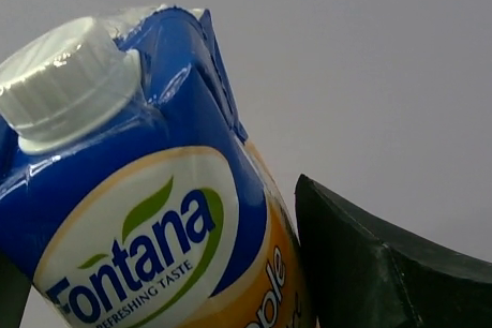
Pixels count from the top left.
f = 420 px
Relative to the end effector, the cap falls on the left.
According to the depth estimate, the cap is 8 cm from the camera.
